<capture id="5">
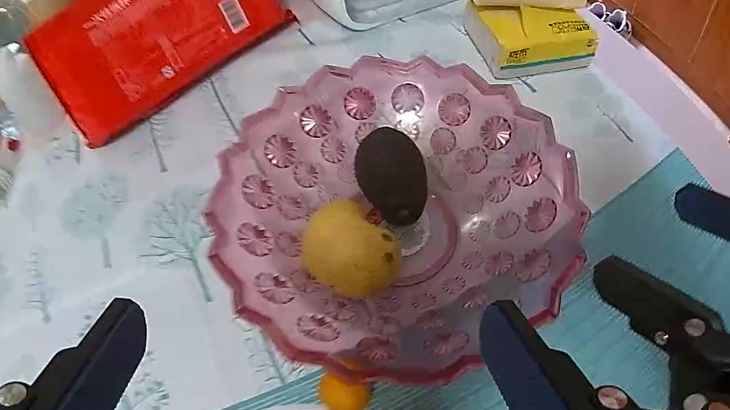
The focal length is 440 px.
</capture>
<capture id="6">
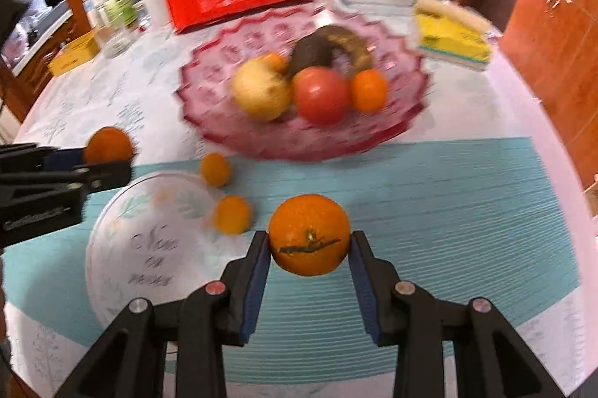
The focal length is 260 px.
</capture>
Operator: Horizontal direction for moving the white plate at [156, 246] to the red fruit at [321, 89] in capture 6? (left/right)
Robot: Right
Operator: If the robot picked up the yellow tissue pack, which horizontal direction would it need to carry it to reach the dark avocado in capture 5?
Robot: Left
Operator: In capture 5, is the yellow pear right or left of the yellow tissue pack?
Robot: Left
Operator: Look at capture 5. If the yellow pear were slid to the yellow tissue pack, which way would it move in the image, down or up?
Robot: Up
